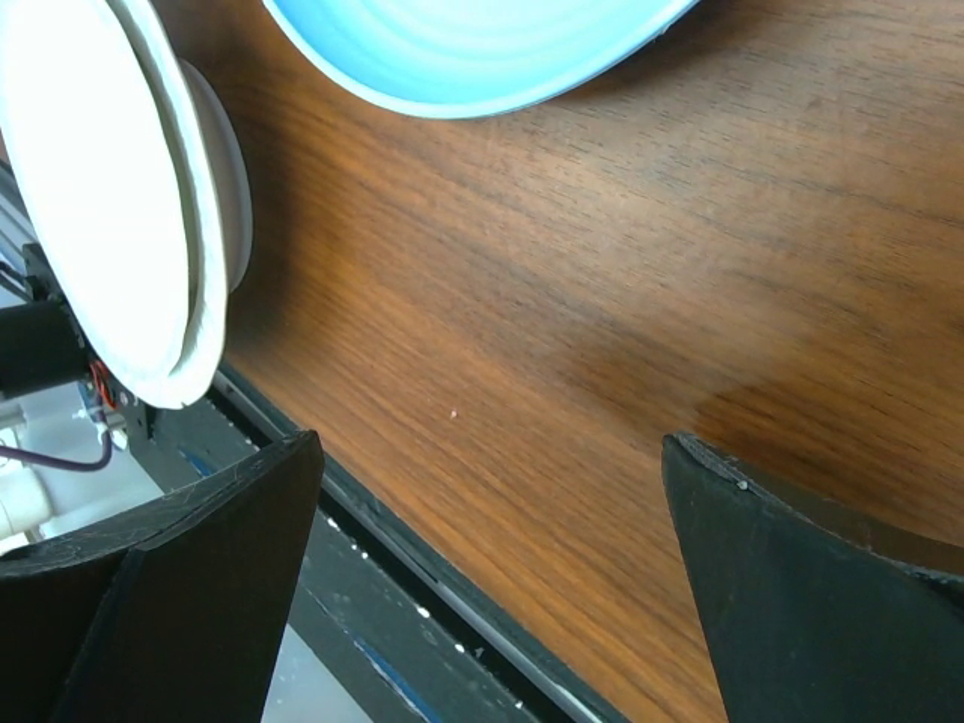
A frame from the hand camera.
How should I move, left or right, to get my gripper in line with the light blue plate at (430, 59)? left
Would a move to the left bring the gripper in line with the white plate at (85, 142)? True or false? true
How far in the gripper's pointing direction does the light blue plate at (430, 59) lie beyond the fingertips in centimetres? 8.9
